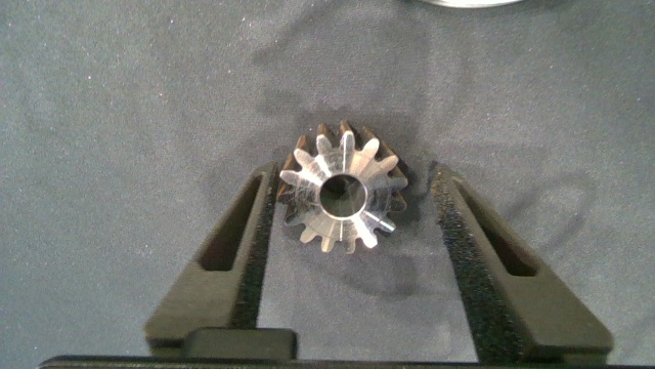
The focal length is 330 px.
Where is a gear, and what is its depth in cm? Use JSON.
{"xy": [340, 194], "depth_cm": 11.7}
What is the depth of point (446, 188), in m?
0.11
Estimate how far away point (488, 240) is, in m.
0.09
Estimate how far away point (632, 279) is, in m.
0.15
